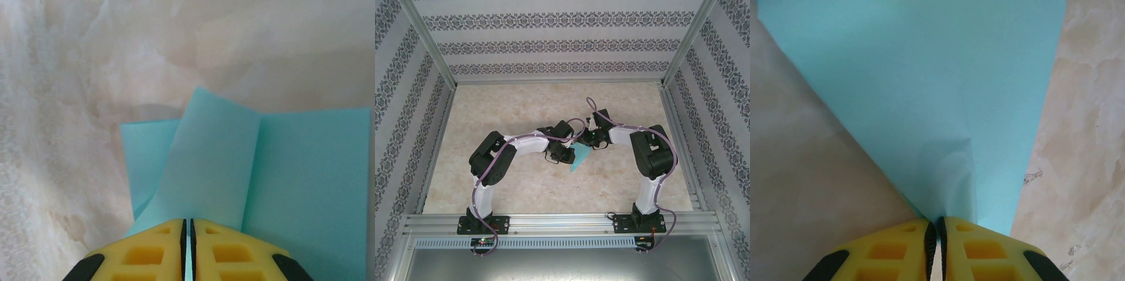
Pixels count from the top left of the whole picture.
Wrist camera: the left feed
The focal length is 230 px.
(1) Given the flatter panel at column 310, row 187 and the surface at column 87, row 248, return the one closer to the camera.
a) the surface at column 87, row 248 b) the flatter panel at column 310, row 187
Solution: b) the flatter panel at column 310, row 187
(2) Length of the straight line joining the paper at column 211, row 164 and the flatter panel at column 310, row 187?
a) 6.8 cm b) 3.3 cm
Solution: b) 3.3 cm
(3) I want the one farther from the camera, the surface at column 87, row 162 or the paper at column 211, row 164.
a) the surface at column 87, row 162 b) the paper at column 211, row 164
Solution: a) the surface at column 87, row 162
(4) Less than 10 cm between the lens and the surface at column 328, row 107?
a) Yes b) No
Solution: a) Yes
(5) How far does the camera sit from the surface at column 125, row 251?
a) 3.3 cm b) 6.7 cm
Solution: b) 6.7 cm
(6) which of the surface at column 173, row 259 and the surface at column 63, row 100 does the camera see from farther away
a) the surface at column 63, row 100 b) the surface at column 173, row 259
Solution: a) the surface at column 63, row 100
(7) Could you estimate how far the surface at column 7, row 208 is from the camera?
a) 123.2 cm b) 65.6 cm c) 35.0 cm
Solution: c) 35.0 cm
